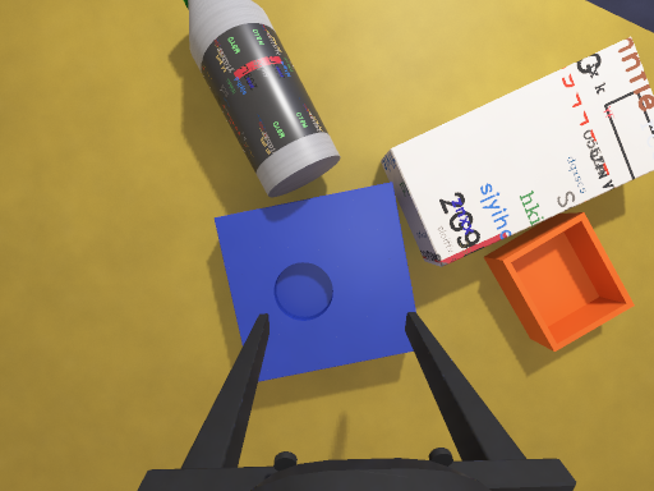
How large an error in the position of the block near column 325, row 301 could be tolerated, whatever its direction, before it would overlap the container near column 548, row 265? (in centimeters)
about 6.5cm
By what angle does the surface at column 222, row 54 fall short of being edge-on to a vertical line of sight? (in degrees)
about 71 degrees
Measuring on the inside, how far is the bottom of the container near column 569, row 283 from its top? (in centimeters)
about 1.9cm
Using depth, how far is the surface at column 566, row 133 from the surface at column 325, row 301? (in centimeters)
about 18.5cm
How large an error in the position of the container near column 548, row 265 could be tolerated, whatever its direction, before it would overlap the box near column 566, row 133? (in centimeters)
about 0.9cm
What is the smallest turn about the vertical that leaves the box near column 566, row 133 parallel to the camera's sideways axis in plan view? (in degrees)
about 25 degrees
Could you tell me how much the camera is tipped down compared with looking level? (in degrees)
about 86 degrees
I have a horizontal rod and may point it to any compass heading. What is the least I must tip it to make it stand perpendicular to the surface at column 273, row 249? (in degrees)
about 90 degrees
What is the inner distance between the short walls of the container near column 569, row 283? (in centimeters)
about 6.6cm
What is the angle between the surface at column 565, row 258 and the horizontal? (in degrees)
about 0 degrees
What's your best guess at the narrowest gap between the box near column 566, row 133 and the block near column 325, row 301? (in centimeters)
about 0.6cm
